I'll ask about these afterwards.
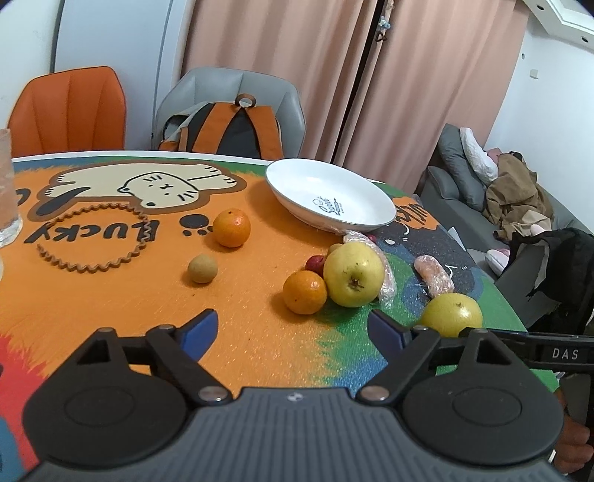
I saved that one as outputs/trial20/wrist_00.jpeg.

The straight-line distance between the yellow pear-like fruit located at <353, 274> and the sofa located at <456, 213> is 1800 mm.
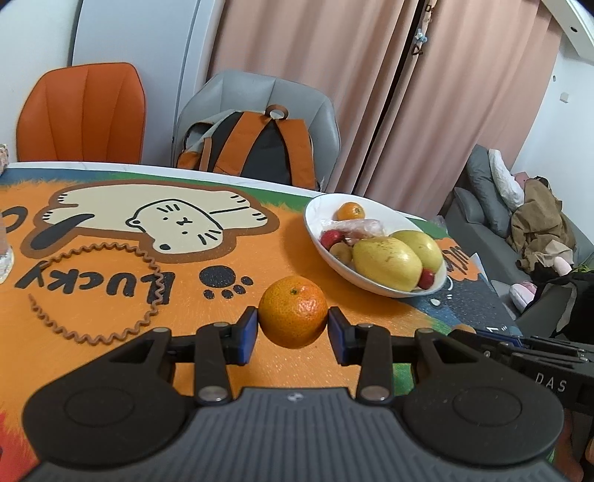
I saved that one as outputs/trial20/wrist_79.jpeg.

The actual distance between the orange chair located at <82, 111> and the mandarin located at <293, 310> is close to 994 mm.
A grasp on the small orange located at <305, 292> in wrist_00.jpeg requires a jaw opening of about 39 mm.
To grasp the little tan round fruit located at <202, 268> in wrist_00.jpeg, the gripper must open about 30 mm.
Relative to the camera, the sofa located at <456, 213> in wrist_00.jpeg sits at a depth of 1656 mm.
